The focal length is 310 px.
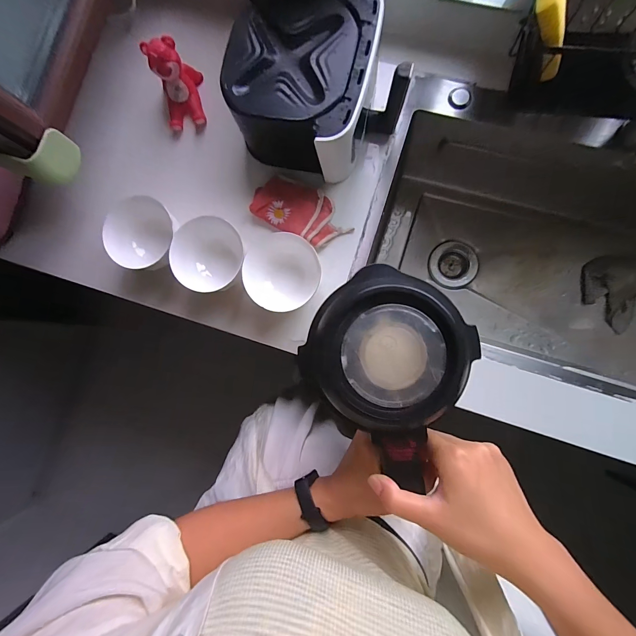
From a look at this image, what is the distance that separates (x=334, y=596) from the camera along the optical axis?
20.9cm

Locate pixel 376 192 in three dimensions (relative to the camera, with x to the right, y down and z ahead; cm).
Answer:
(10.2, -22.0, 54.6)

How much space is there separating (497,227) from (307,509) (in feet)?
2.38

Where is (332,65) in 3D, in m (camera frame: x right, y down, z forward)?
(0.020, -0.353, 0.437)

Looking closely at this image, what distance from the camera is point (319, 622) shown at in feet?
0.63

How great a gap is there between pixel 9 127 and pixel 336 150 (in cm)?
45.2

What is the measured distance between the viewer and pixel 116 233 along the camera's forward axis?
1.729 feet

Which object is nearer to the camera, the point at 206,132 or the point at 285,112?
the point at 285,112

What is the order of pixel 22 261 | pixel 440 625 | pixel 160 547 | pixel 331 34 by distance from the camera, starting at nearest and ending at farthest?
1. pixel 440 625
2. pixel 160 547
3. pixel 331 34
4. pixel 22 261

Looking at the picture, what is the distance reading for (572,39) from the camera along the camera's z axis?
41.2 centimetres

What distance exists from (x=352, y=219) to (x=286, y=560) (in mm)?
478

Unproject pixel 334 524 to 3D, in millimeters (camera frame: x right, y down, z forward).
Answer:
(17, 225, 340)

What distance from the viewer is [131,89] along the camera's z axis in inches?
24.63

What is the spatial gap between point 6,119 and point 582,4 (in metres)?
0.76

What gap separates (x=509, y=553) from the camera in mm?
226

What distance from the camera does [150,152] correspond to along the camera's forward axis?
70.8 cm

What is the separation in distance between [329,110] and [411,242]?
39.1cm

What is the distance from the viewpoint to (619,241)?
2.205 ft

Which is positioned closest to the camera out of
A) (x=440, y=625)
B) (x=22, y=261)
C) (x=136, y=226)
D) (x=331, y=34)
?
(x=440, y=625)

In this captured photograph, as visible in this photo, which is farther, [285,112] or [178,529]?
[285,112]

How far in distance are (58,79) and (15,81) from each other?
0.188 feet

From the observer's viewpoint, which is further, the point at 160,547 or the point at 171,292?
the point at 171,292

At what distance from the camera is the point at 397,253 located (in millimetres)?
740
